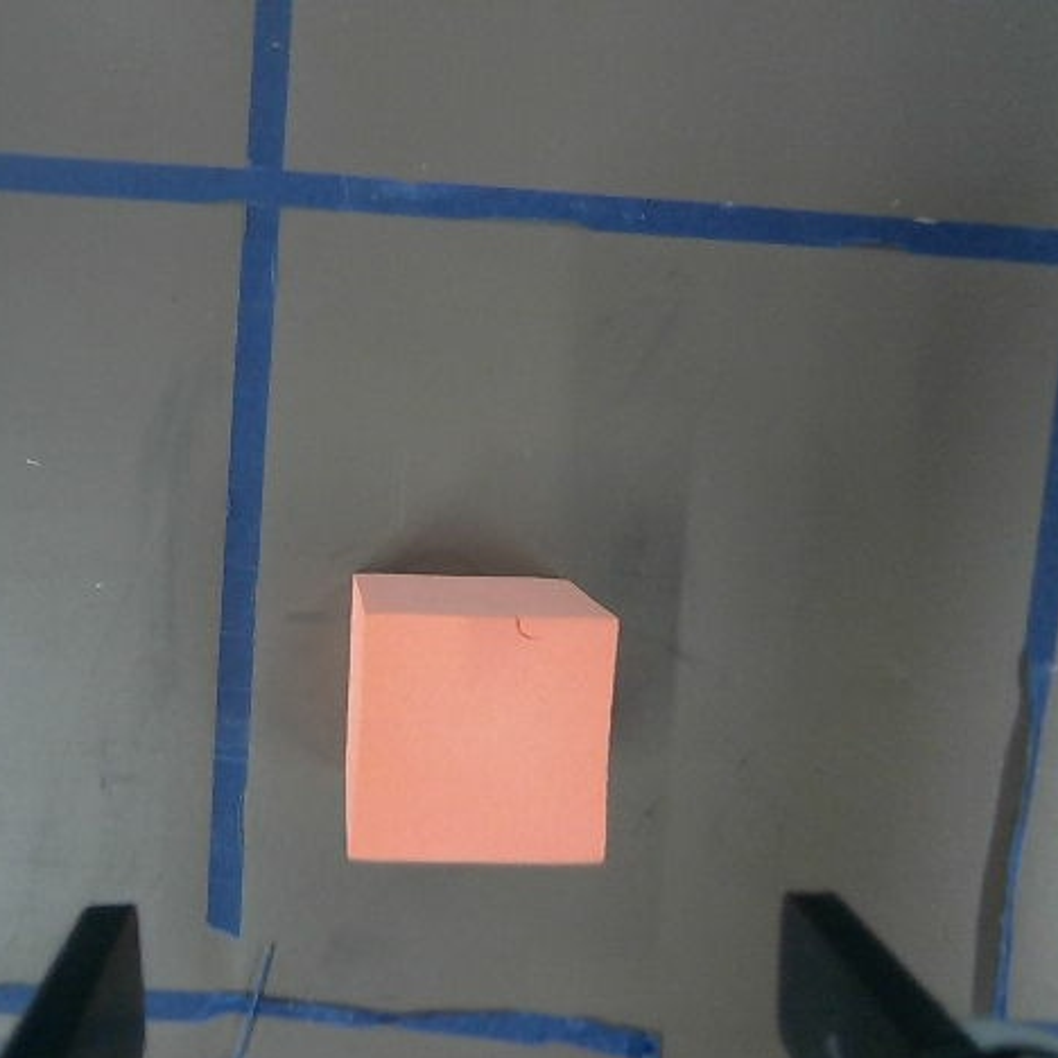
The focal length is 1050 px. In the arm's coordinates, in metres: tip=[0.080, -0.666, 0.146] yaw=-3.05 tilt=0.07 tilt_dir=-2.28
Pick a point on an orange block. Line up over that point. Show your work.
Orange block: at (482, 720)
Going straight down, the gripper lands at: (411, 769)
Offset right in the image ≈ 0.017 m
Offset up in the image ≈ 0.011 m
Image right, in the arm's axes = (cos(yaw), sin(yaw)) = (cos(-3.05), sin(-3.05)) = (-0.996, -0.091)
Image up, in the arm's axes = (-sin(yaw), cos(yaw)) = (0.091, -0.996)
Move = offset right × image right + offset up × image up = 0.017 × (-0.996, -0.091) + 0.011 × (0.091, -0.996) = (-0.016, -0.013) m
Target = tip + move = (0.080, -0.666) + (-0.016, -0.013) = (0.064, -0.679) m
Distance to move = √((-0.016)² + (-0.013)²) = 0.021 m
Already lined up (within 0.02 m)? 0.021 ≥ 0.02, so no
